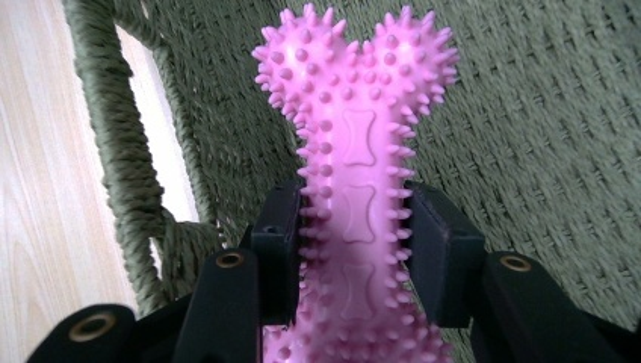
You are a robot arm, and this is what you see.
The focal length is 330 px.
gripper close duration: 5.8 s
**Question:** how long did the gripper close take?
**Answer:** The gripper close took 5.8 s.

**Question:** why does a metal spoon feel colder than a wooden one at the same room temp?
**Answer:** Metal conducts heat away from your hand faster than wood does.

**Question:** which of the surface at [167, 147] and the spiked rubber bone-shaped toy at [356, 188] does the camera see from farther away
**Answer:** The surface at [167, 147] is deeper.

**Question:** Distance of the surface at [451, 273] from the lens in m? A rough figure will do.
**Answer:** Around 0.07 meters.

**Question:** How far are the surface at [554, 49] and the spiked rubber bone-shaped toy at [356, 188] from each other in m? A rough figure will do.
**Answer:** I get 0.18 meters.

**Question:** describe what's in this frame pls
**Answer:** A pink bone-shaped toy covered in spikes sits between two black gripper fingers, over a green woven surface with a light wood-look floor at the left.

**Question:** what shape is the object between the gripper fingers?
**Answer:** It's shaped like a bone, with two rounded lobes at the visible end.

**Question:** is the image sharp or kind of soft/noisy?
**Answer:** It's a bit soft and grainy, but the main object is still easy to make out.

